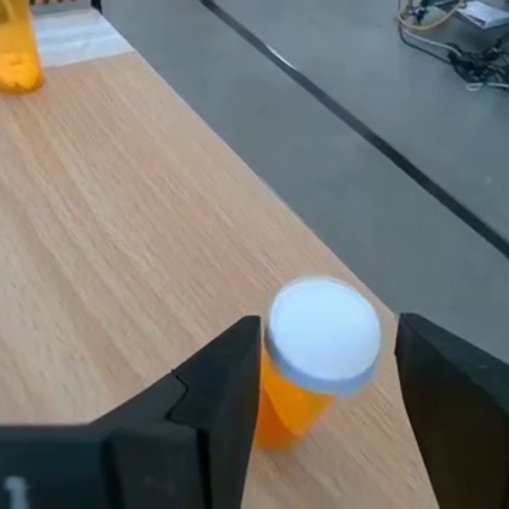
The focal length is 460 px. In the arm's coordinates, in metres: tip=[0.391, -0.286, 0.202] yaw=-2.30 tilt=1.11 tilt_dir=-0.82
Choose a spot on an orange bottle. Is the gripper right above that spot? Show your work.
Orange bottle: at (303, 383)
Going straight down, the gripper lands at: (331, 336)
Gap right in the image ≈ -0.008 m
Gap up in the image ≈ -0.014 m
Image right, in the arm's axes = (cos(yaw), sin(yaw)) = (cos(-2.30), sin(-2.30)) = (-0.666, -0.746)
Image up, in the arm's axes = (-sin(yaw), cos(yaw)) = (0.746, -0.666)
Move = gap right · image right + gap up · image up = -0.008 · (-0.666, -0.746) + (-0.014) · (0.746, -0.666) = (-0.005, 0.015) m
Target = tip + move = (0.391, -0.286) + (-0.005, 0.015) = (0.386, -0.271) m
Distance to move = √((-0.005)² + 0.015²) = 0.016 m
Lined up (within 0.02 m)? 0.016 < 0.02, so yes
